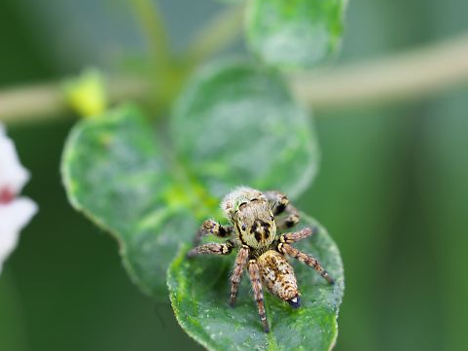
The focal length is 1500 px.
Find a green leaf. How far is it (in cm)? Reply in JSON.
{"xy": [189, 164], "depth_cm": 8.6}
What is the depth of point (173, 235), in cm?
8.0
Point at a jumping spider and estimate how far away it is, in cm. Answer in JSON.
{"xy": [260, 245], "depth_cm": 7.5}
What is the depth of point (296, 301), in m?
0.070
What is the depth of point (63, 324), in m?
0.109
